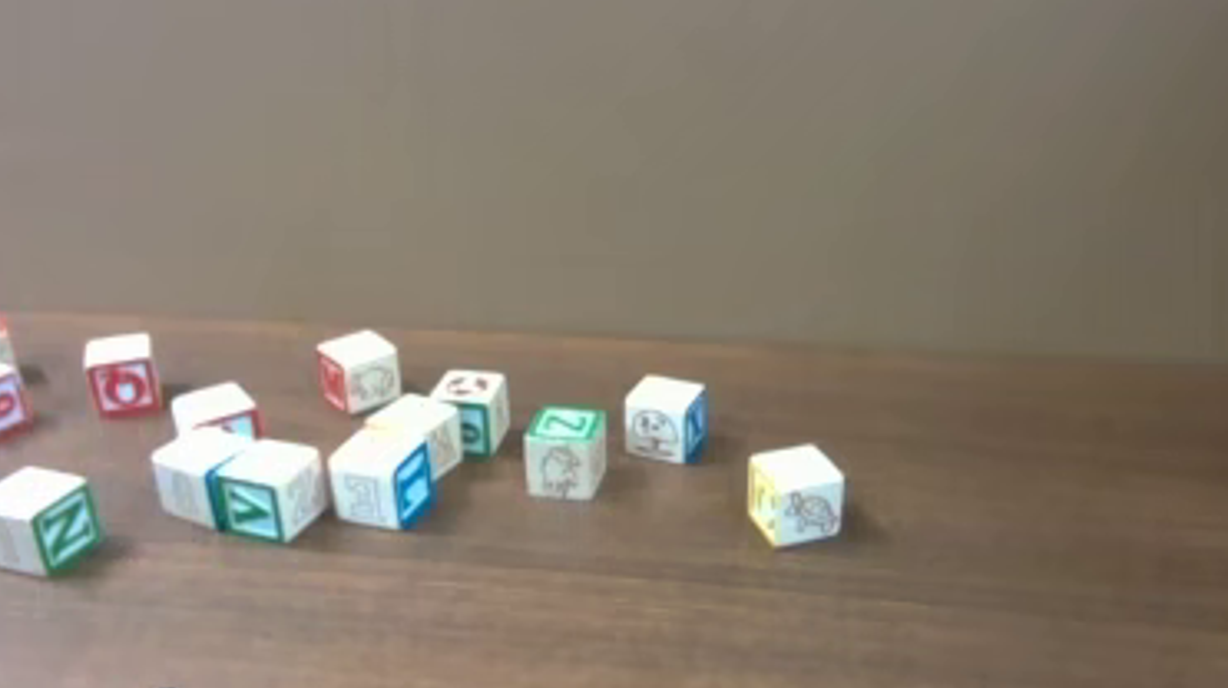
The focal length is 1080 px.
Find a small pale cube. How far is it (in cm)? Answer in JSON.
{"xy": [34, 514], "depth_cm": 40.8}
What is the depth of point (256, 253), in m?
0.637
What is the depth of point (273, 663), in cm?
37.7
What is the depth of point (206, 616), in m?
0.399
